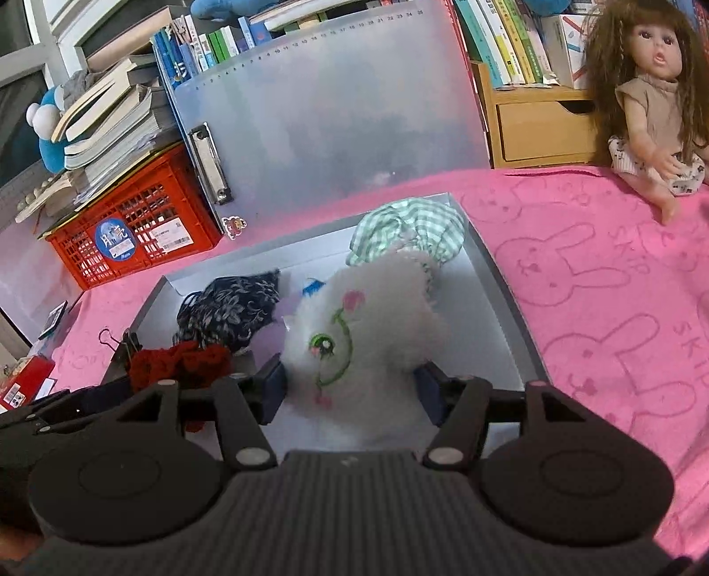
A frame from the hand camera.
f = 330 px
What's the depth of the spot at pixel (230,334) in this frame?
0.21 metres

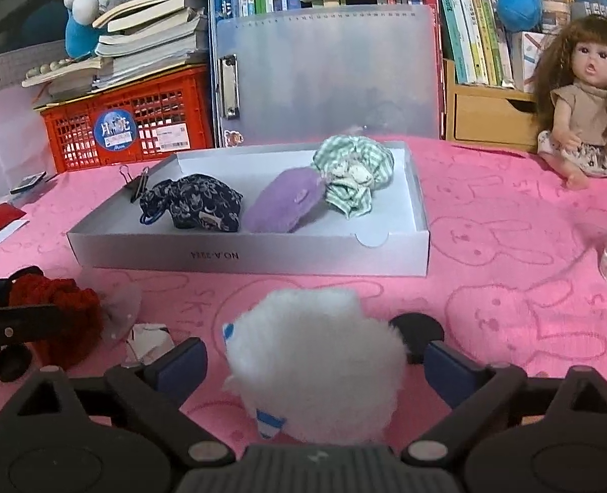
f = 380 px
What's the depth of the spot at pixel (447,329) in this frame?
0.20 metres

